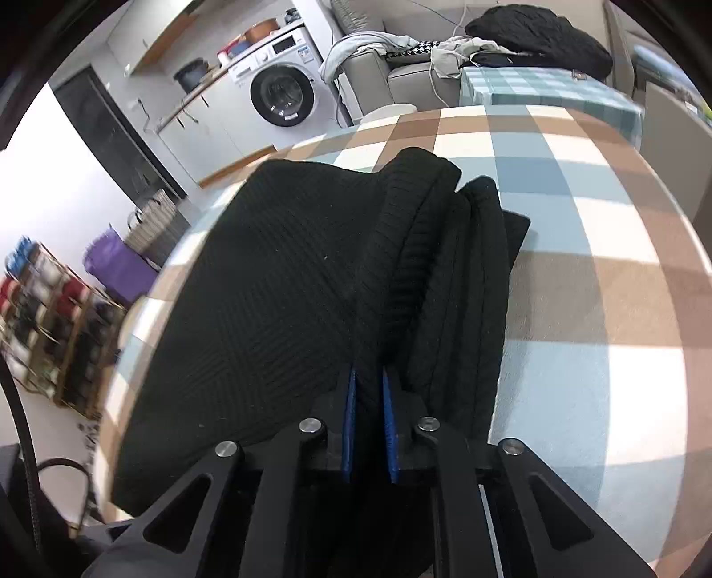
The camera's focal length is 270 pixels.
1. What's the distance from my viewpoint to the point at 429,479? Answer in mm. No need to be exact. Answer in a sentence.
Relative to the camera, the point at 429,479 sits at a depth of 63mm.
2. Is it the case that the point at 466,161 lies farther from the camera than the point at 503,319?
Yes.
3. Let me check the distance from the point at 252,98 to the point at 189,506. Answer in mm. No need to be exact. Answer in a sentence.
Going straight from the point at 252,98 to the point at 189,506 covers 2262mm.
